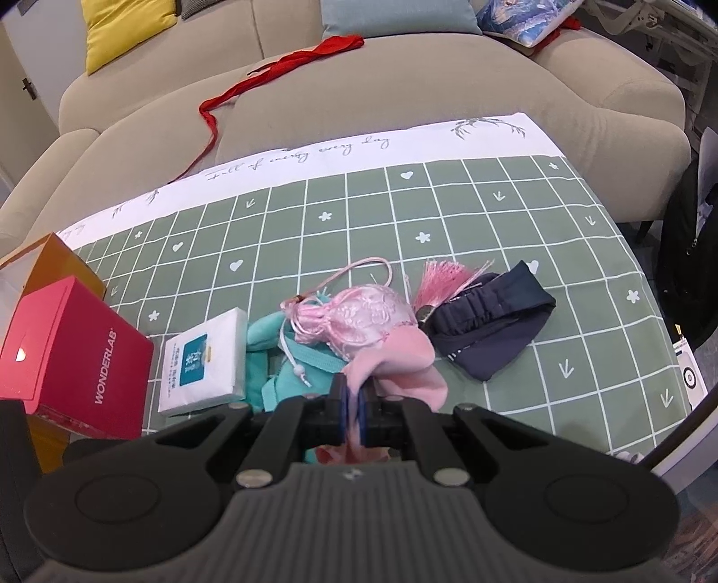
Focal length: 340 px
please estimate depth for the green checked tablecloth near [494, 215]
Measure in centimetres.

About 30.5 centimeters.

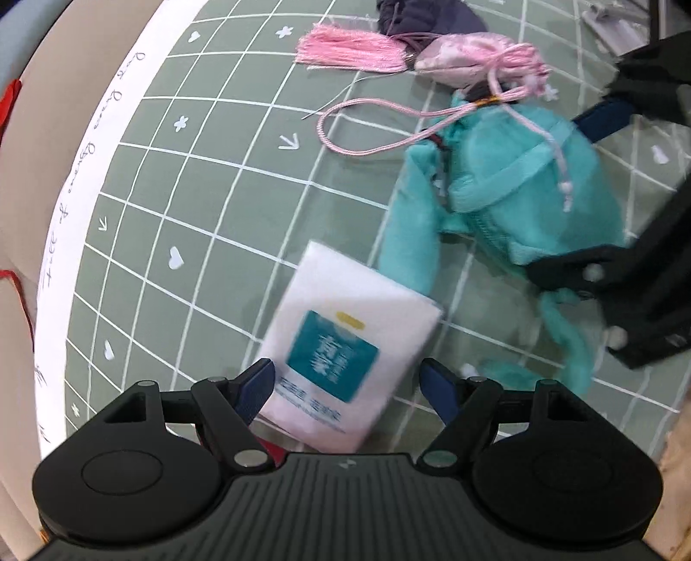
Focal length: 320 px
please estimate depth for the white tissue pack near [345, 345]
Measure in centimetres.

About 13.6 centimeters.

